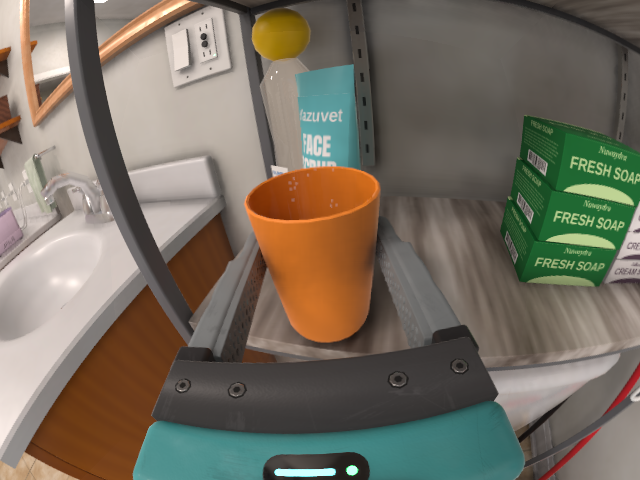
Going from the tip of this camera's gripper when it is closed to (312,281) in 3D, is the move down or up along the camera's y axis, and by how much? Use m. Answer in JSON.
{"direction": "down", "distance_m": 0.023}

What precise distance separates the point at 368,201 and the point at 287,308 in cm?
7.9

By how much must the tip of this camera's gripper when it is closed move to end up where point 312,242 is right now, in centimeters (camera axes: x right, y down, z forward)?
(-0.3, 0.4, -6.0)

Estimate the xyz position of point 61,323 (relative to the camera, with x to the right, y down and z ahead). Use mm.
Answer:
(-304, 98, 198)

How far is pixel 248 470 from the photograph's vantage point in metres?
0.035

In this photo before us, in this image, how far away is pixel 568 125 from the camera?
14.8 centimetres

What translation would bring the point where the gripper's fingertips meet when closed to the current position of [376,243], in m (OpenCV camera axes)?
(0.032, 0.005, -0.020)

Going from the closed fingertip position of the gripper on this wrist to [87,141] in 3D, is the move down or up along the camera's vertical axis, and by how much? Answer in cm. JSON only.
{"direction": "up", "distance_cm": 5.6}

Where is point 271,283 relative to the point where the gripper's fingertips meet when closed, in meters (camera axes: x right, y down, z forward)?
(-0.042, 0.041, 0.059)

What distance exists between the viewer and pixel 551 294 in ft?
0.536

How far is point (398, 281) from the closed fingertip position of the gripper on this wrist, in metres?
0.075

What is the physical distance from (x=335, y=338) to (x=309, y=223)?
0.278 feet

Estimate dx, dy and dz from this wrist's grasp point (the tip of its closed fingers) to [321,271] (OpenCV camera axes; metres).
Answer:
(0.001, 0.017, -0.049)

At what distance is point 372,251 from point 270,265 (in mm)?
51

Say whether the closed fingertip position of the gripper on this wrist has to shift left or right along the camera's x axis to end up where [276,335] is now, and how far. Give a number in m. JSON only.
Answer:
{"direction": "left", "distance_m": 0.030}

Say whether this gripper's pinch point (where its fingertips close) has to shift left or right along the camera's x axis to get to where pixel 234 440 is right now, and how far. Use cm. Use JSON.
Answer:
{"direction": "left", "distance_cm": 1.7}

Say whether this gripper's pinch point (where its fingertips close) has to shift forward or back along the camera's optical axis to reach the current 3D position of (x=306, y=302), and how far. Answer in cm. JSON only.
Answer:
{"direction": "back", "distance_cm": 3.5}

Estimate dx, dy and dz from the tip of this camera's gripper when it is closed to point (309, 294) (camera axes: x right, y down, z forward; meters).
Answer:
(-0.005, 0.030, -0.039)

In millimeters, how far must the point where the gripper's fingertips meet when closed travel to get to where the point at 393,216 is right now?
159

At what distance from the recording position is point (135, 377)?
27.0 centimetres
